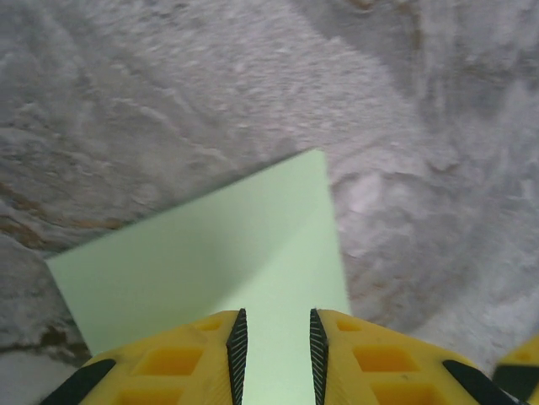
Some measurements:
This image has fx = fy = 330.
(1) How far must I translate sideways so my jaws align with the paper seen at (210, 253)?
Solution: It comes to 21 mm to the left.
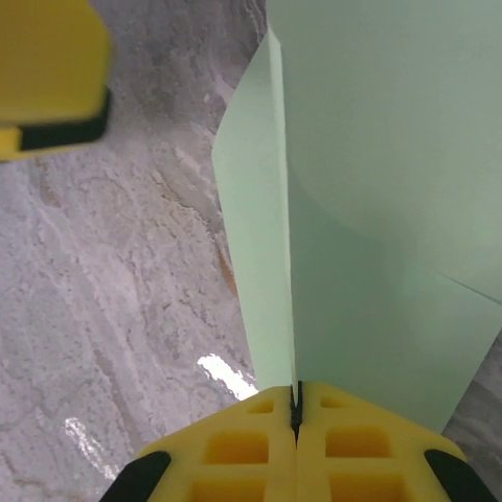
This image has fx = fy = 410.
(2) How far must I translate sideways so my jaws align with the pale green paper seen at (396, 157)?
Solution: It comes to 25 mm to the right.
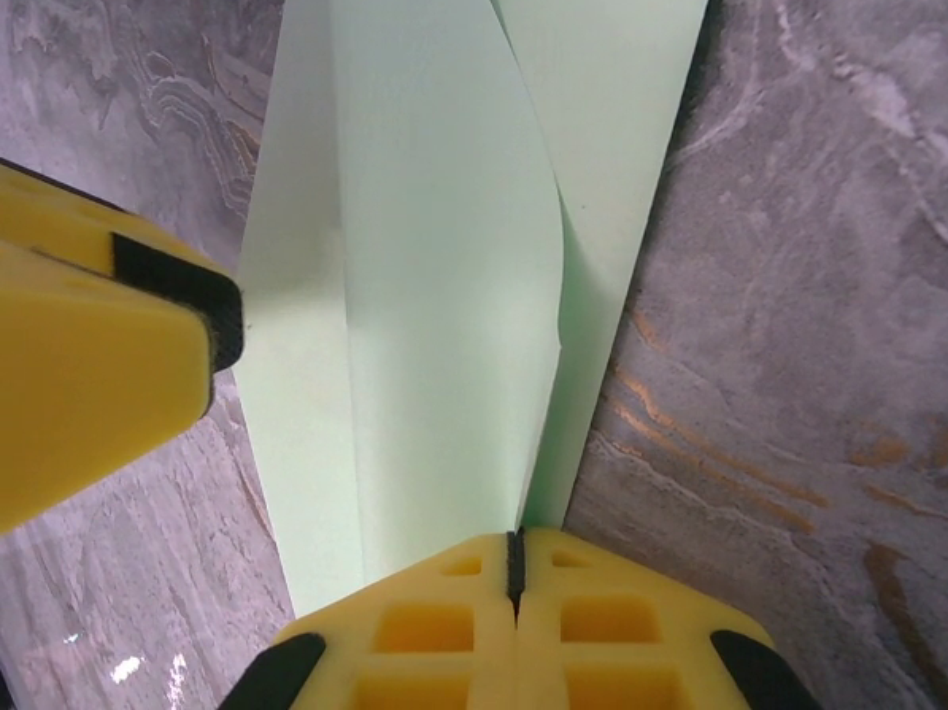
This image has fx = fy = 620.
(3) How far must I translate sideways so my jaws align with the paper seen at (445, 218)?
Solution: It comes to 11 mm to the left.
